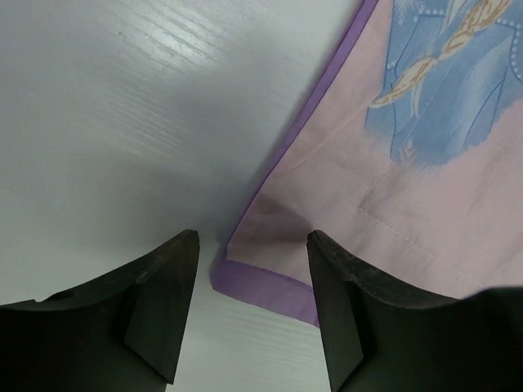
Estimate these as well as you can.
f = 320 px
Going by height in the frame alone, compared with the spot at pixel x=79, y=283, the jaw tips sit higher.
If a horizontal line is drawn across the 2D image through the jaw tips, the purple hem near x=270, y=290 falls below it.
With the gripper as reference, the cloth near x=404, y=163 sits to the right.
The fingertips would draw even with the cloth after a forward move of 2.4 centimetres.
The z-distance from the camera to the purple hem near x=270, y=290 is 16.4 centimetres.
